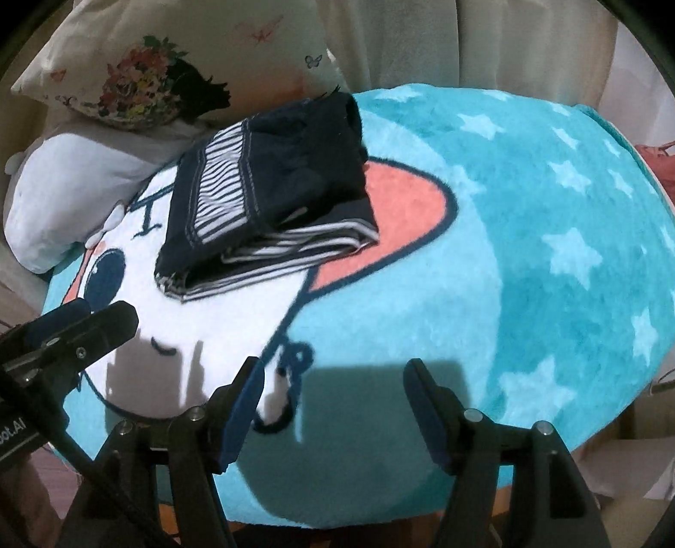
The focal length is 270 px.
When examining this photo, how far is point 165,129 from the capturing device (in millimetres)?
253

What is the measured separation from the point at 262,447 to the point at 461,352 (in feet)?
0.417

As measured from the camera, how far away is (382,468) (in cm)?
11.3

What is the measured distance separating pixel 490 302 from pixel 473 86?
0.349m

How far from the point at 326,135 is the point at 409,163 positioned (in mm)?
80

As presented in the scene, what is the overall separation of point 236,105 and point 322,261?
0.758 feet

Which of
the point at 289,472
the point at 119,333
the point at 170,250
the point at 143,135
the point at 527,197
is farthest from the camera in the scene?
the point at 143,135

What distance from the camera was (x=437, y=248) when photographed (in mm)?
165

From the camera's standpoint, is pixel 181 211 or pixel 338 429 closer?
pixel 338 429

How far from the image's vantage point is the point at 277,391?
5.53 inches

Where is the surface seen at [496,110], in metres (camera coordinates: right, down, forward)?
(0.192, -0.202, 0.233)

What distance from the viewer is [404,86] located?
27.3 centimetres

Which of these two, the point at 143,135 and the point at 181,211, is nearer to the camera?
the point at 181,211

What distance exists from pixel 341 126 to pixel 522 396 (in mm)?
205

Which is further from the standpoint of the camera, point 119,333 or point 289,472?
point 289,472

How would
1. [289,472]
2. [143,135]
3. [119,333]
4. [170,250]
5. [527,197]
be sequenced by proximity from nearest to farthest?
[119,333]
[289,472]
[170,250]
[527,197]
[143,135]

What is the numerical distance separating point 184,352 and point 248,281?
71 mm

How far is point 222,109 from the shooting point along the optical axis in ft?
0.811

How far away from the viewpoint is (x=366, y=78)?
27.9 centimetres

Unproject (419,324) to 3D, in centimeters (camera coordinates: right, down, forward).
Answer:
(4.6, 2.8, 14.3)

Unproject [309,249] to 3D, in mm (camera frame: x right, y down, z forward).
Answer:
(-18, -16, 169)

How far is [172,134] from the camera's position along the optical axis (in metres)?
0.261

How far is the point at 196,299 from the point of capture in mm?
179
